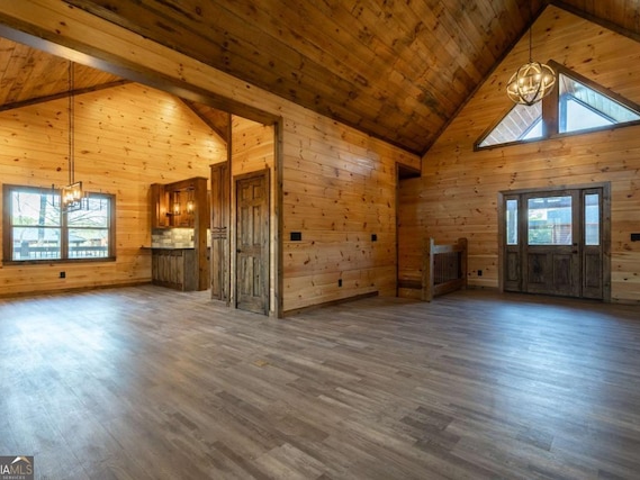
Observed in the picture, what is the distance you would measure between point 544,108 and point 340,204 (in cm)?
448

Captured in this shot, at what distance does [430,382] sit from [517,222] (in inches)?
214

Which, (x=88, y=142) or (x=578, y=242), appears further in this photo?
(x=88, y=142)

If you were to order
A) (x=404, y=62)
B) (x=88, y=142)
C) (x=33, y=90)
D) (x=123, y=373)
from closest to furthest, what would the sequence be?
(x=123, y=373), (x=404, y=62), (x=33, y=90), (x=88, y=142)

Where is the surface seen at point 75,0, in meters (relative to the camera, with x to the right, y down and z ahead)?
(-2.07, -2.03, 2.82)

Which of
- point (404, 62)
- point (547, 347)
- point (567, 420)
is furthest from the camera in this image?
point (404, 62)

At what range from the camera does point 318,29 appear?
13.5 feet

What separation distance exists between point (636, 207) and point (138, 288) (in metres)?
9.95

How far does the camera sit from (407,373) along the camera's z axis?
2.70 m

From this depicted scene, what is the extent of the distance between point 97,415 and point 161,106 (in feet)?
27.9

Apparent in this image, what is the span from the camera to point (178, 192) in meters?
8.19

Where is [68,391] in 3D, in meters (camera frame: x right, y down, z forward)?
(-1.82, 1.10, 2.41)

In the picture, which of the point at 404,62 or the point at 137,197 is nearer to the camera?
the point at 404,62

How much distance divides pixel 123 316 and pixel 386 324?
376cm

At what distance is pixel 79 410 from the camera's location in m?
2.13

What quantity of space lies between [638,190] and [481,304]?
10.4 ft

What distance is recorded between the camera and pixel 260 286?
16.4 ft

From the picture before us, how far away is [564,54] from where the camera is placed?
6103mm

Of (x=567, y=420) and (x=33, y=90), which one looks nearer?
(x=567, y=420)

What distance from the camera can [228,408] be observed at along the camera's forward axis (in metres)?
2.15

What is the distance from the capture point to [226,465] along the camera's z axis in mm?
1598

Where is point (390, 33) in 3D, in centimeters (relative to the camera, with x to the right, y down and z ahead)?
(101, -295, 472)

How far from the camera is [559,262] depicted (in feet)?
20.4
